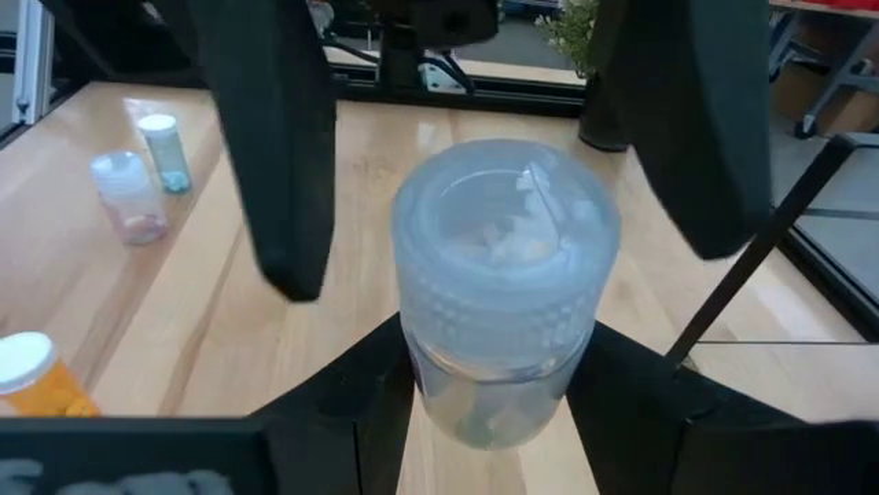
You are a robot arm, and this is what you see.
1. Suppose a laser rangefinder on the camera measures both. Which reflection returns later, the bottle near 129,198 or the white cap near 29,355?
The bottle.
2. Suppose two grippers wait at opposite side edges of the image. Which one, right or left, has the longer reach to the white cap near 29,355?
Right.
